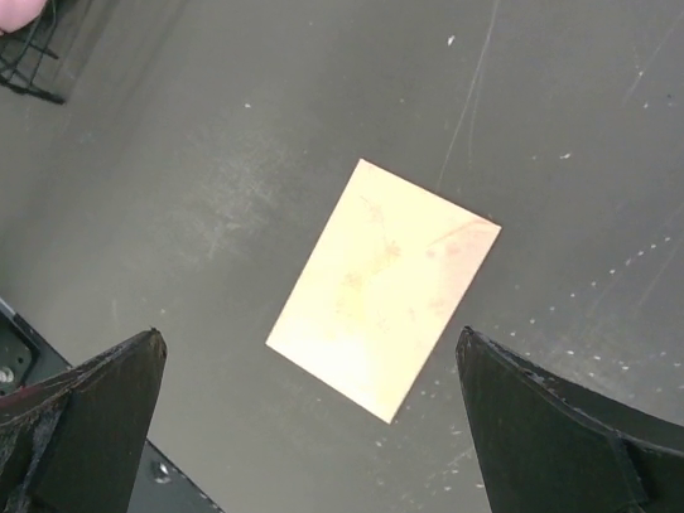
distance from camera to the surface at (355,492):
0.368 m.
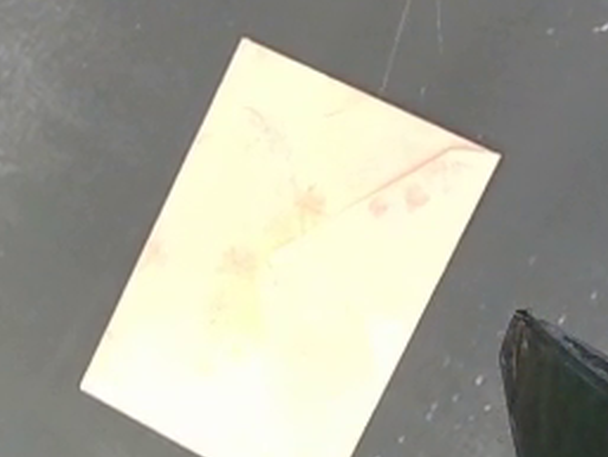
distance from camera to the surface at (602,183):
0.358 m.
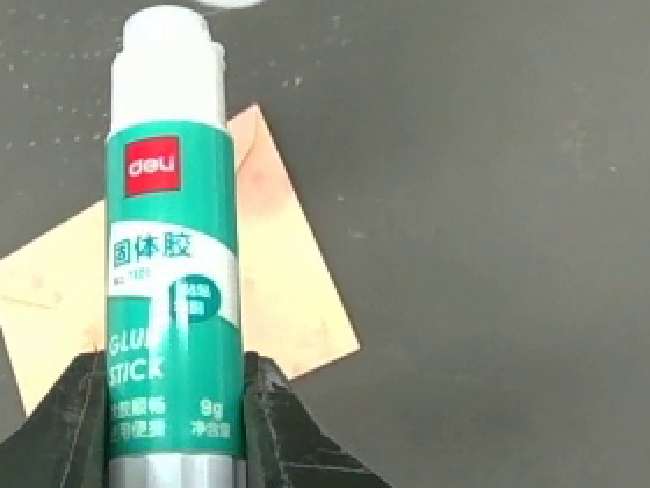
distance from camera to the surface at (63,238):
0.416 m.
